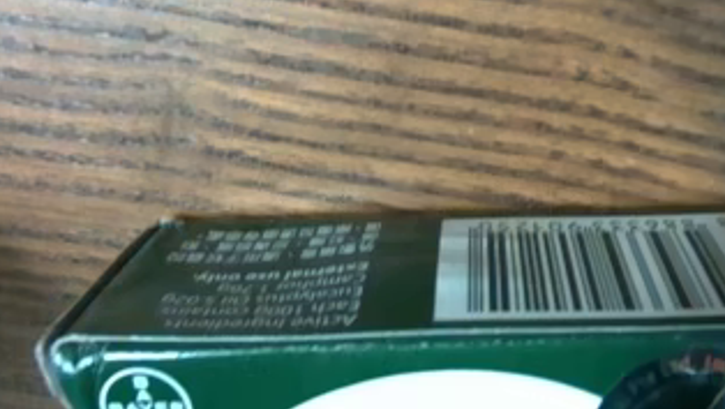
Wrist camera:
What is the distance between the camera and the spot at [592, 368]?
I'd estimate 0.058 metres.
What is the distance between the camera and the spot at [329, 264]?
I'd estimate 0.074 metres.
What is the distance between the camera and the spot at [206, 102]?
I'd estimate 0.084 metres.
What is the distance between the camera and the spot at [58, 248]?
I'd estimate 0.094 metres.
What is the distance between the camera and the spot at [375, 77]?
I'd estimate 0.080 metres.
